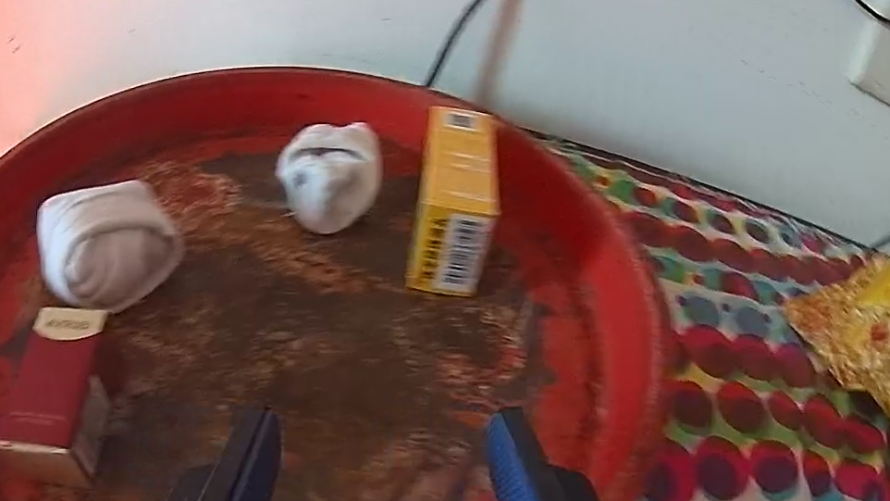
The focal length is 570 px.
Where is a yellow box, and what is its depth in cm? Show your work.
Pixel: (454, 201)
Edge pixels: (418, 197), (498, 208)
Span in pixels = √((498 - 418)² + (208 - 197)²) = 81 px
Real span ≈ 3.2 cm
Depth = focal length × real span / span in pixels = 570 × 3.2 / 81 = 22.5 cm
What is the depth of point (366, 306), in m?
0.243
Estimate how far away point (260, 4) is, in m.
0.365
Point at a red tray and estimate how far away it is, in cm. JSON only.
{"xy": [614, 275], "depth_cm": 24.8}
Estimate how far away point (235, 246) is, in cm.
26.0
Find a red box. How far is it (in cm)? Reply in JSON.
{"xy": [52, 395], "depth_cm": 15.8}
